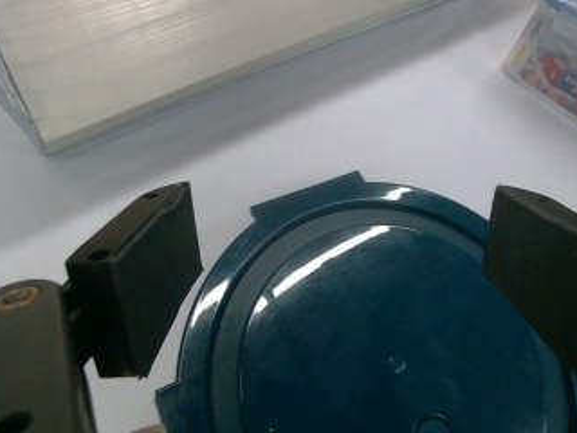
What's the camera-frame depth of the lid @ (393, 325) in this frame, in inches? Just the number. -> 5.4
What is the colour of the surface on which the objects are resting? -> White
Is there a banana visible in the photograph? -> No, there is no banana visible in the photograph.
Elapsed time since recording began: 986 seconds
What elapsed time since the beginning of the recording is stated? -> 986 seconds
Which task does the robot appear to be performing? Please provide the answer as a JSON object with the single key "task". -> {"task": "positioning the gripper around a round lidded object, apparently to grasp it"}
